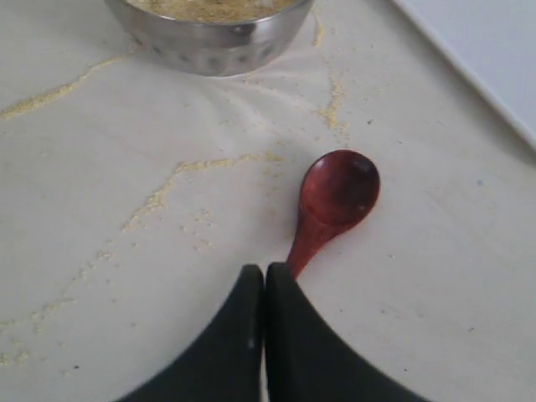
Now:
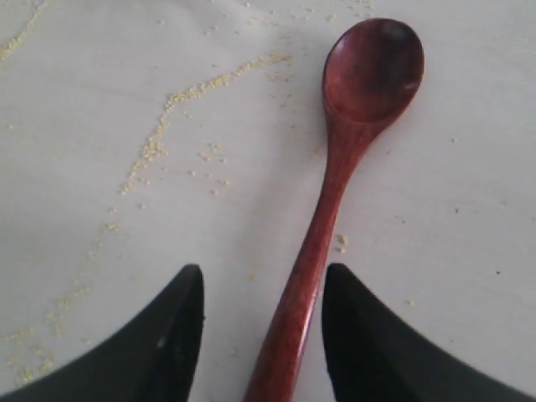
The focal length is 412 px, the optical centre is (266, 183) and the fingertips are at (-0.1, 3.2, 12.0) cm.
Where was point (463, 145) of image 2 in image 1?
[398, 262]
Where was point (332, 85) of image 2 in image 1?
[308, 190]
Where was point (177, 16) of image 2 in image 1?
[202, 105]
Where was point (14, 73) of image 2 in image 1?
[57, 113]
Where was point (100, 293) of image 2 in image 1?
[83, 307]
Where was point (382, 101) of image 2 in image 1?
[342, 213]
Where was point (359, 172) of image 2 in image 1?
[314, 262]
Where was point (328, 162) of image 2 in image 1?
[293, 248]
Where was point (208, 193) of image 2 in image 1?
[192, 248]
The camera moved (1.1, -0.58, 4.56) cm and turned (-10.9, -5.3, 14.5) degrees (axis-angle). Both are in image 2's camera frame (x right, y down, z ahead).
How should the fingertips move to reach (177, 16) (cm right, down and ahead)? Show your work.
Match in image 1: (202, 105)
Lens distortion: small
With the camera's turn undone = (202, 105) rotated by (10.9, 5.3, -14.5) degrees = (210, 37)
Shift in x = 210 - 177 = 33 px
Pixels from centre = 210 - 266 = -56 px
Depth = (focal length * move right - pixels from centre * move ahead) / shift = (412 * 1.1 - (-56) * 4.56) / 33 = (453.2 - (-255.36)) / 33 = 708.56 / 33 = 21.5 cm
Right of the camera = (x - centre x) * depth / focal length = (177 - 266) * 21.5 / 412 = -4.6 cm
Down from the camera = (y - centre y) * depth / focal length = (16 - 183) * 21.5 / 412 = -8.7 cm
From the fingertips = (right, down, depth) - fingertips = (-4.6, -8.7, 21.5) - (-0.1, 3.2, 12.0) = (-4.5, -11.9, 9.5) cm
Between the fingers? no
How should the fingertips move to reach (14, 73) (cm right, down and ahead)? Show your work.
Match in image 1: (57, 113)
Lens distortion: small
With the camera's turn undone = (57, 113) rotated by (10.9, 5.3, -14.5) degrees = (75, 85)
Shift in x = 75 - 14 = 61 px
Pixels from centre = 75 - 266 = -191 px
Depth = (focal length * move right - pixels from centre * move ahead) / shift = (412 * 1.1 - (-191) * 4.56) / 61 = (453.2 - (-870.96)) / 61 = 1324.16 / 61 = 21.7 cm
Right of the camera ≈ -13.1 cm
Down from the camera ≈ -5.7 cm
From the fingertips = (right, down, depth) - fingertips = (-13.1, -5.7, 21.7) - (-0.1, 3.2, 12.0) = (-13.0, -8.9, 9.7) cm
Between the fingers? no
